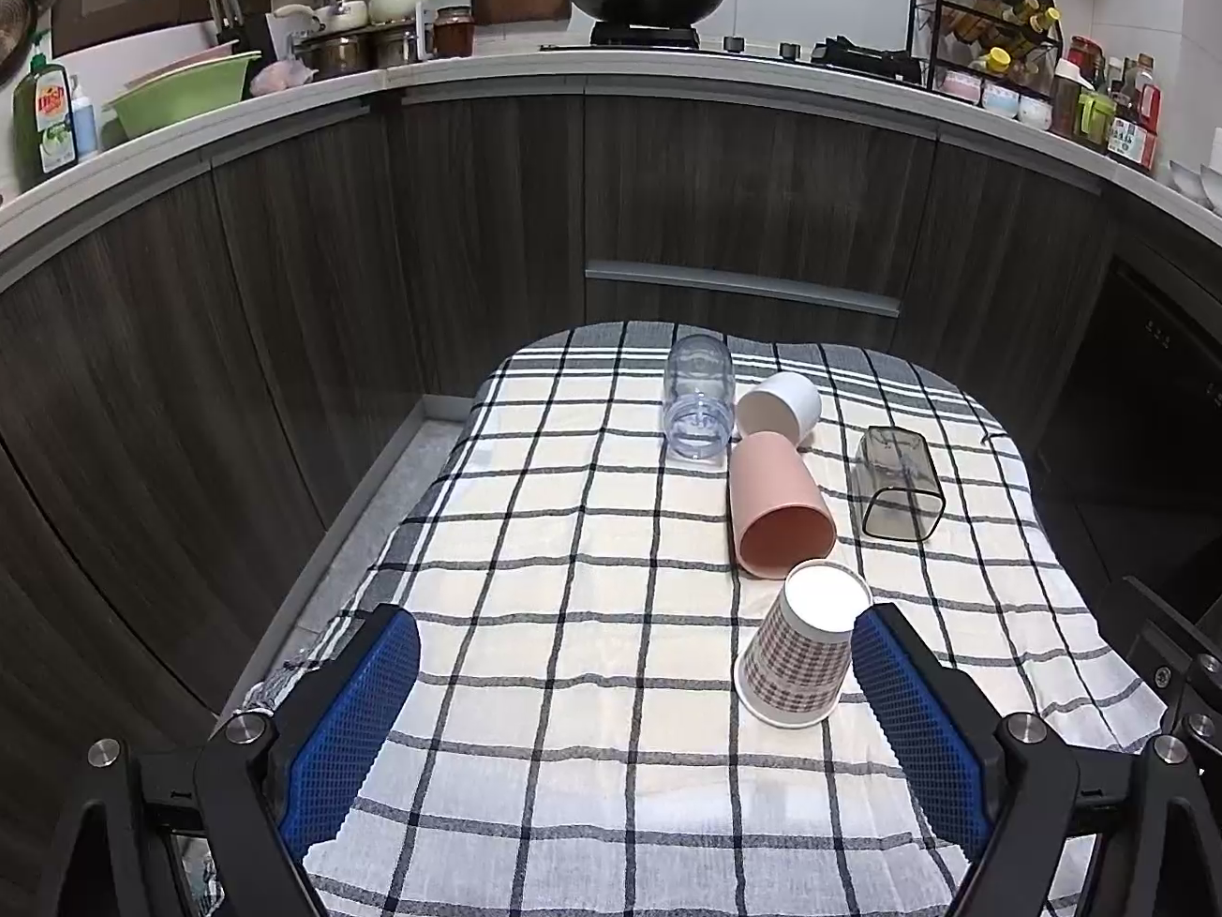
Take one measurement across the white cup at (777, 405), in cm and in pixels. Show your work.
True span ≈ 7.6 cm
Edges: (740, 399), (820, 413)
Apparent span = √((820 − 740)² + (413 − 399)²) = 81 px
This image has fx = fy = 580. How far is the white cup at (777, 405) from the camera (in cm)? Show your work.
Distance from the camera = focal length × true span / apparent span = 580 × 7.6 / 81 = 54.4 cm
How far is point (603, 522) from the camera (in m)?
0.461
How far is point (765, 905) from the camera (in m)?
0.232
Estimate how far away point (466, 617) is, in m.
0.380
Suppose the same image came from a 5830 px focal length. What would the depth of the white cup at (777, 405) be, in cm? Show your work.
Distance from the camera = focal length × true span / apparent span = 5830 × 7.6 / 81 = 547.0 cm
